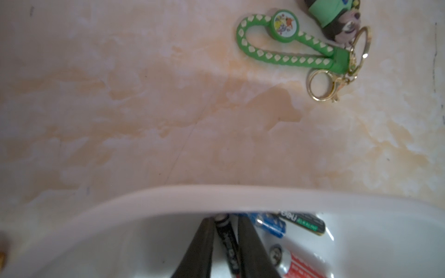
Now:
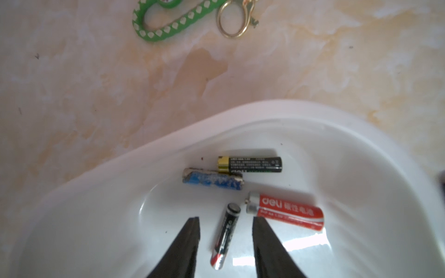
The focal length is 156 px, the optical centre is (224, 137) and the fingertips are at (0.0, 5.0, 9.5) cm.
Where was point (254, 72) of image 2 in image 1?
[320, 137]
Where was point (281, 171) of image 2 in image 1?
[320, 234]
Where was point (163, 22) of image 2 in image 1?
[262, 45]
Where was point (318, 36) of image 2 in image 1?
[371, 138]
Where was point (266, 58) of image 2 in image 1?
[332, 131]
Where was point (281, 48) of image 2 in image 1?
[345, 131]
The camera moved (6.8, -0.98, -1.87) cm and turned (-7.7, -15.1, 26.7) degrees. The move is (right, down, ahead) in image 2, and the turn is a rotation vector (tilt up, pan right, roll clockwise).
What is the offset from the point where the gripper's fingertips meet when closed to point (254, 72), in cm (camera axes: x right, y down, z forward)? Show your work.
In image 1: (320, 137)
Lens distortion: small
With the camera's turn undone = (320, 137) rotated by (7.7, 15.1, -26.7) degrees = (373, 48)
Disparity in x = 373 - 254 = 119 px
Pixels from centre = 373 - 224 = 149 px
Depth = (focal length · move right - pixels from centre · move ahead) / disparity = (156 · 6.8 - 149 · (-1.87)) / 119 = (1060.8 - (-278.63)) / 119 = 1339.43 / 119 = 11.3 cm
Right of the camera ≈ 2.2 cm
Down from the camera ≈ -4.4 cm
Offset = (right, down, depth) - fingertips = (2.2, -4.4, 11.3) - (0.0, 5.0, 9.5) = (2.2, -9.4, 1.8) cm
Between the fingers? no
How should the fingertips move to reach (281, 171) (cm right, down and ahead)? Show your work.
In image 1: (320, 234)
Lens distortion: small
With the camera's turn undone = (320, 234) rotated by (7.7, 15.1, -26.7) degrees = (419, 156)
Disparity in x = 419 - 281 = 138 px
Pixels from centre = 419 - 224 = 195 px
Depth = (focal length · move right - pixels from centre · move ahead) / disparity = (156 · 6.8 - 195 · (-1.87)) / 138 = (1060.8 - (-364.65)) / 138 = 1425.45 / 138 = 10.3 cm
Right of the camera = (x - centre x) · depth / focal length = (281 - 224) · 10.3 / 156 = 3.8 cm
Down from the camera = (y - centre y) · depth / focal length = (171 - 137) · 10.3 / 156 = 2.2 cm
Offset = (right, down, depth) - fingertips = (3.8, 2.2, 10.3) - (0.0, 5.0, 9.5) = (3.8, -2.8, 0.8) cm
Between the fingers? no
